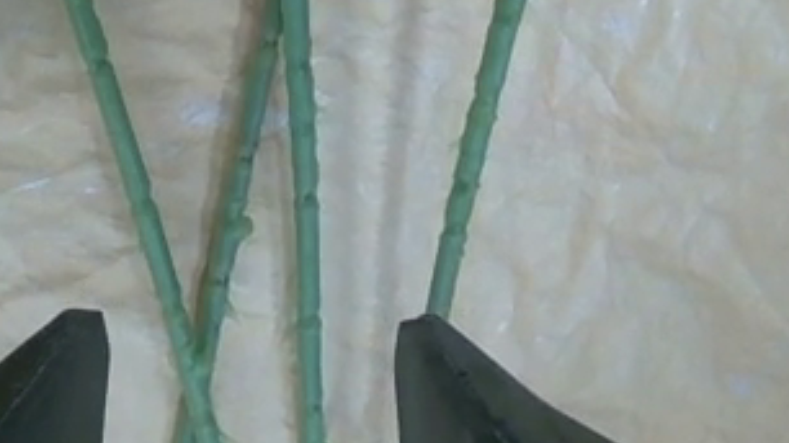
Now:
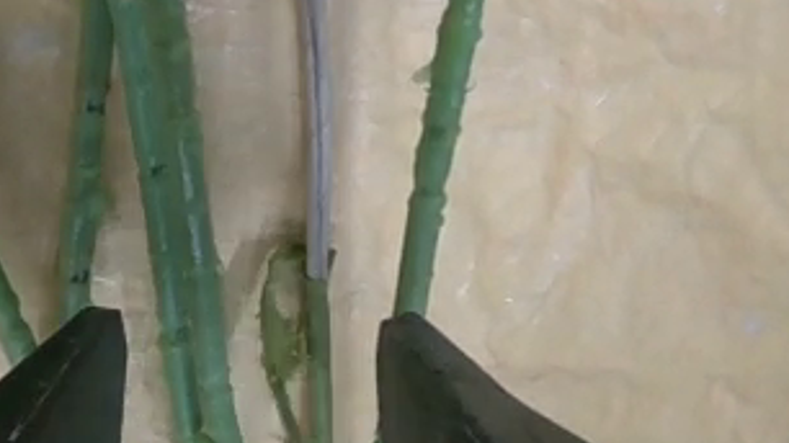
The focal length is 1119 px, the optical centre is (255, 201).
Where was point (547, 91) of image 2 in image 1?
[574, 178]
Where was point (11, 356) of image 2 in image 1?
[167, 335]
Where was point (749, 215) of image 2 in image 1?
[738, 293]
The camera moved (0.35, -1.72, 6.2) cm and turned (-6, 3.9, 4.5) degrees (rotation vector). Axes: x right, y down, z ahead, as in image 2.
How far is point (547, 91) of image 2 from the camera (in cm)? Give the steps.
Match in image 1: (574, 178)
Lens distortion: small
With the camera's turn undone = (574, 178) rotated by (6, -3.9, -4.5) degrees = (488, 40)
Disparity in x = 488 − 547 = -59 px
Pixels from centre = 488 − 255 = 233 px
Depth = (focal length × move right − pixels from centre × move ahead) / disparity = (1119 × 0.35 − 233 × 6.2) / (-59) = (391.65 − 1444.6) / (-59) = -1052.95 / (-59) = 17.8 cm
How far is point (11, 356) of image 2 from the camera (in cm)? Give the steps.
Match in image 1: (167, 335)
Lens distortion: small
With the camera's turn undone = (167, 335) rotated by (6, -3.9, -4.5) degrees = (97, 227)
Disparity in y = 227 − 356 = -129 px
Pixels from centre = 227 − 201 = 26 px
Depth = (focal length × move down − pixels from centre × move ahead) / disparity = (1119 × (-1.72) − 26 × 6.2) / (-129) = (-1924.68 − 161.2) / (-129) = -2085.88 / (-129) = 16.2 cm
